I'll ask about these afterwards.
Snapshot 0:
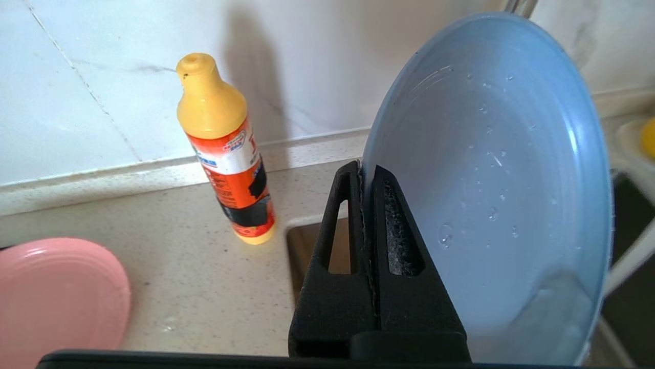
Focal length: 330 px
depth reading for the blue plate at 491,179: 20 cm
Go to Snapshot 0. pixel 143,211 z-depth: 46 cm
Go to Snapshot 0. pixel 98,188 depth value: 47 cm
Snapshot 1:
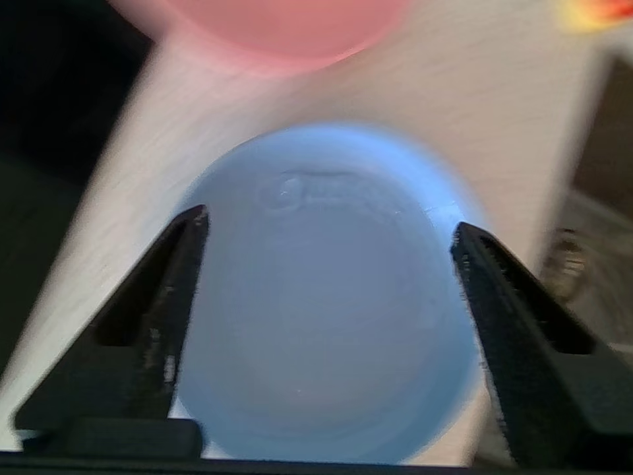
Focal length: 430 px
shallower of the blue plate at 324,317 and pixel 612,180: The blue plate at 324,317
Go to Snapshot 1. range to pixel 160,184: 24 cm
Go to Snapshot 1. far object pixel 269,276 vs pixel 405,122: Pixel 405,122
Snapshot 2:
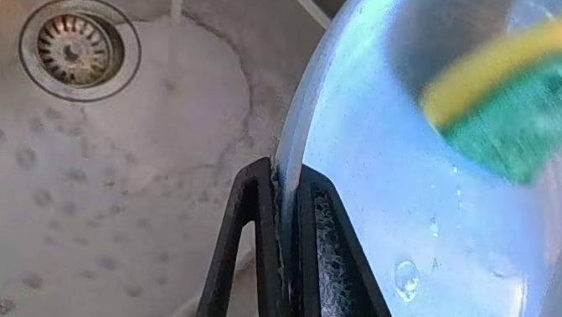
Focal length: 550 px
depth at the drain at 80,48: 58 cm
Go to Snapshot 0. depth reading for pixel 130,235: 44 cm
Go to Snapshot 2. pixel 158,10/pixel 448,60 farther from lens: Pixel 158,10
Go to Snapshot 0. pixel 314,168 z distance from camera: 51 cm
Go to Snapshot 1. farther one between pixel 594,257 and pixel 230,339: Pixel 594,257
